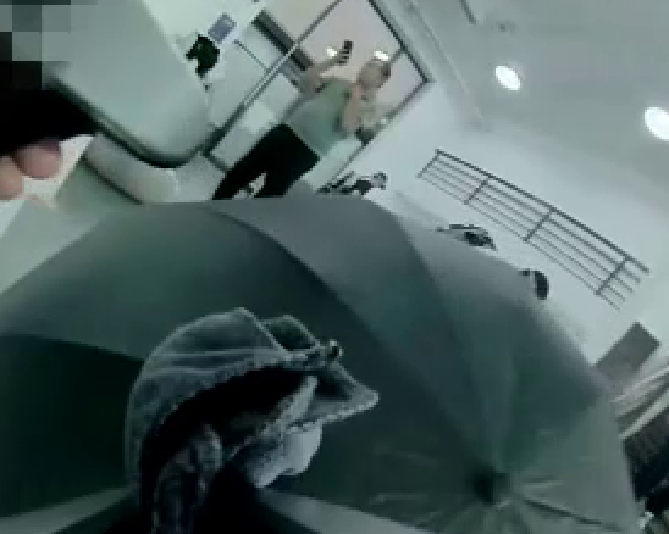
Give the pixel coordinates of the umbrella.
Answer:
(450, 349)

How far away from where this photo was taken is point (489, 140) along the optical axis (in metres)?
7.71

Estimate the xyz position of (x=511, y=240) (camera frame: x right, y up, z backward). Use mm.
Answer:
(2986, 474, -6465)

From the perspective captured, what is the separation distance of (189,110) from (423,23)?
7938 millimetres

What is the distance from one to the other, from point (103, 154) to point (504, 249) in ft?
20.70

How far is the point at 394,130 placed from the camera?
7.56 m

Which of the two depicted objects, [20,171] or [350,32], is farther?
[350,32]

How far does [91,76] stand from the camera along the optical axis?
0.08 meters

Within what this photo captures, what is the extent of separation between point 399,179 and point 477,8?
3.58 meters

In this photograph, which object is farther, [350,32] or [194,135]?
[350,32]

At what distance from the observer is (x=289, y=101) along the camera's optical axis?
22.546ft

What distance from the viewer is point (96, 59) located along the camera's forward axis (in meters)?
0.08

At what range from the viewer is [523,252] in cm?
623.7

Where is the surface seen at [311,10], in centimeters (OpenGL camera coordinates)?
(-13.7, 455.3, -616.9)

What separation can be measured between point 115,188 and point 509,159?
7267mm

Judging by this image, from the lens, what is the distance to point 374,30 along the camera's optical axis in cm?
680.9

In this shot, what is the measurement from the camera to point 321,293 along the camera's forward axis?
10.99 inches
